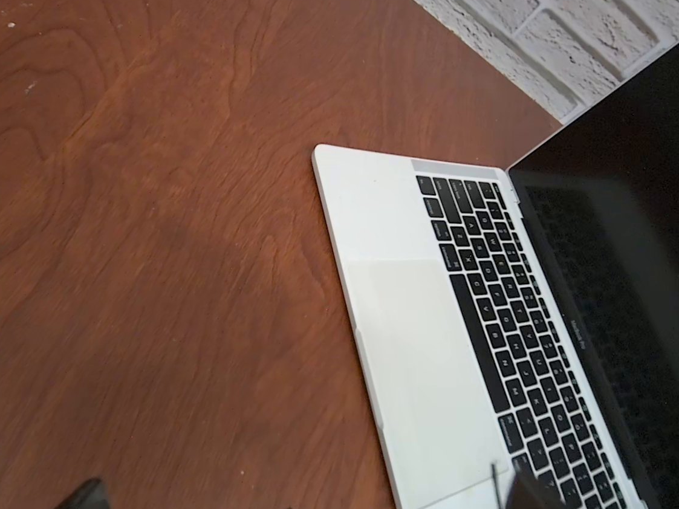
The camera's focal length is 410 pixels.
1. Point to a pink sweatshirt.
I can't tell, because I don't see any pink sweatshirt.
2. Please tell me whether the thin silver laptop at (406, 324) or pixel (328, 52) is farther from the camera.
Comparing pixel (328, 52) and the thin silver laptop at (406, 324), the more distant object is pixel (328, 52).
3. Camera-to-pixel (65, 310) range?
The depth of pixel (65, 310) is 17.3 cm.
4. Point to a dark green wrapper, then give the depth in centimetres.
There isn't a dark green wrapper in this view.
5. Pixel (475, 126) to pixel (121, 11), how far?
Taking depth into account, pixel (475, 126) and pixel (121, 11) are 31.7 cm apart.
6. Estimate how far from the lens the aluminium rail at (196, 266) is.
This image doesn't seem to have an aluminium rail in it.
